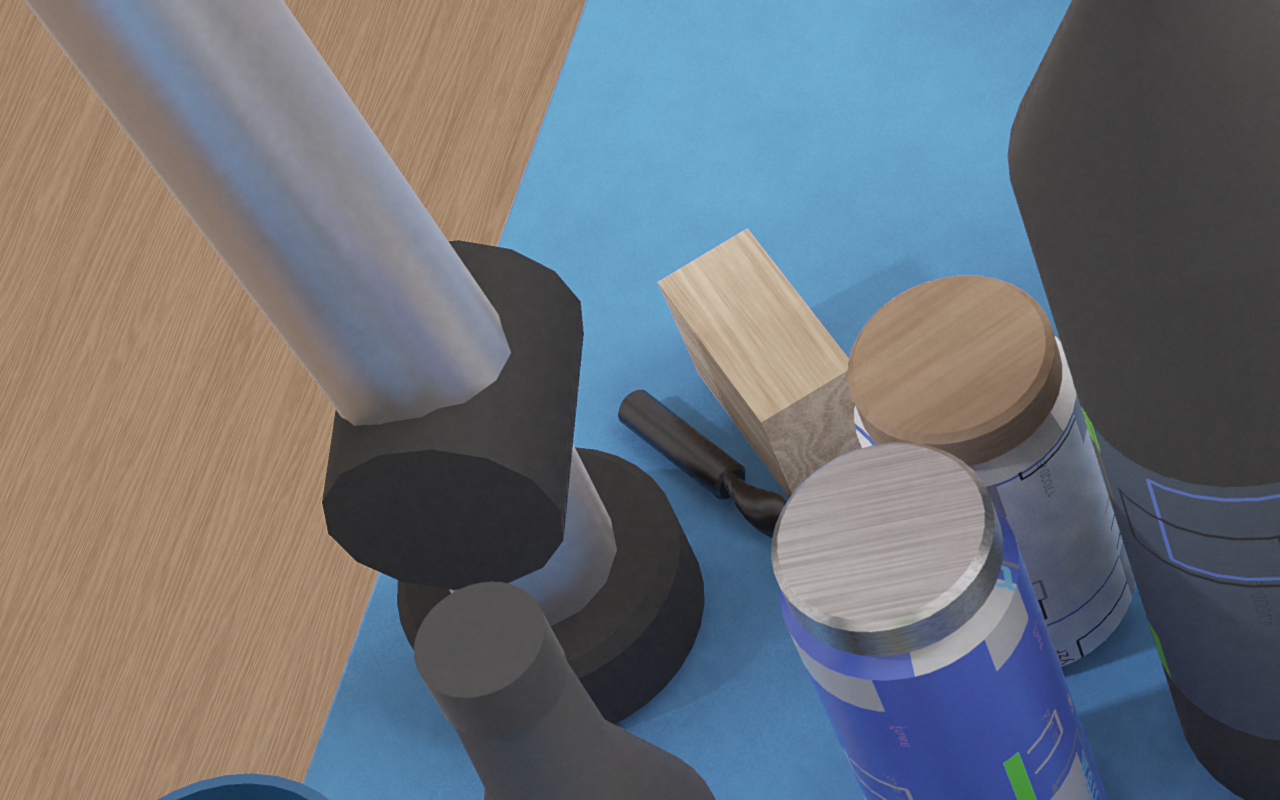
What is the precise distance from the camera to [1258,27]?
2.566 feet

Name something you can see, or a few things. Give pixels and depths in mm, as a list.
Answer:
- block (765, 358): 1066 mm

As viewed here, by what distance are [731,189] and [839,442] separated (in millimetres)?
130

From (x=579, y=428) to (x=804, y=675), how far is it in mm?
124

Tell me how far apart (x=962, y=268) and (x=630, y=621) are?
0.170 m

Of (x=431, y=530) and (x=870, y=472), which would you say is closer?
(x=870, y=472)

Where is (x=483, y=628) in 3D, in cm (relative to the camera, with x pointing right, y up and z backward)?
(-3.4, -5.0, -79.9)

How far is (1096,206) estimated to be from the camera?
0.802 meters

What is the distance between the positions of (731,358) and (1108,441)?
212 mm

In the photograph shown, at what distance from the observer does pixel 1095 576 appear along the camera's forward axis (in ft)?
3.291

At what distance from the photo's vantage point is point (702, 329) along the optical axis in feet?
3.541

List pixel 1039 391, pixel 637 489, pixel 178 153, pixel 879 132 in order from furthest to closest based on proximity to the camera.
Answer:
1. pixel 879 132
2. pixel 637 489
3. pixel 1039 391
4. pixel 178 153

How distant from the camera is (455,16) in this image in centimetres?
252.4

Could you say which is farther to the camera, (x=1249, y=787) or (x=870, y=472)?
(x=1249, y=787)

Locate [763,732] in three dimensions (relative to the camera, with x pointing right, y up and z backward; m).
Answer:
(0.035, -0.095, -1.044)

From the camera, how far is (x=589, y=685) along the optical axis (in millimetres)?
1039

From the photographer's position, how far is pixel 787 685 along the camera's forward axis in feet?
3.449

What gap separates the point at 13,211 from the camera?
2532 mm
